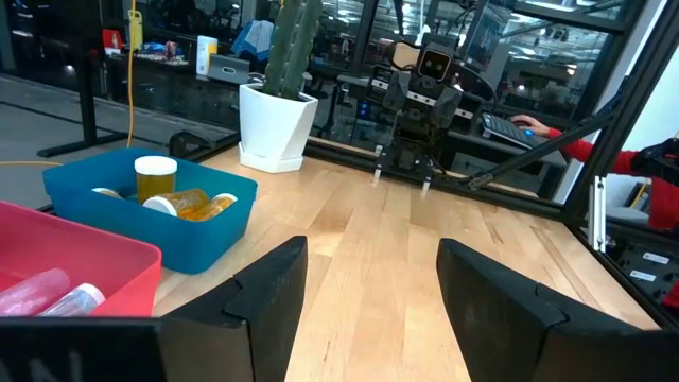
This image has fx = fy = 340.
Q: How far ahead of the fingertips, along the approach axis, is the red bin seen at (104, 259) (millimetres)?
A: 151 millimetres.
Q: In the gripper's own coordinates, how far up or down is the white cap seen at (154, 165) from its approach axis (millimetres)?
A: Move the gripper 51 millimetres down.
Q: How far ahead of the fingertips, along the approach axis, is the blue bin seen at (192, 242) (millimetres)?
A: 204 millimetres.
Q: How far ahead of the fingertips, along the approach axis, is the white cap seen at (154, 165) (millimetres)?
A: 302 millimetres.
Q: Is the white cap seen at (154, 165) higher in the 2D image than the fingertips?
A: Yes.
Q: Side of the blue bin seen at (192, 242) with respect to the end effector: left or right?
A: Going by the photo, left.
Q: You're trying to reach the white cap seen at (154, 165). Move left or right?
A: Left, that's it.
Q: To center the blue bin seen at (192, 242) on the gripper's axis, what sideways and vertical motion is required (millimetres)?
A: It's 159 millimetres left and 104 millimetres down.
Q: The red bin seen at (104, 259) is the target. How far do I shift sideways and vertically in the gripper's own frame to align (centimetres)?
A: The gripper should go 20.9 centimetres left and 9.2 centimetres down.
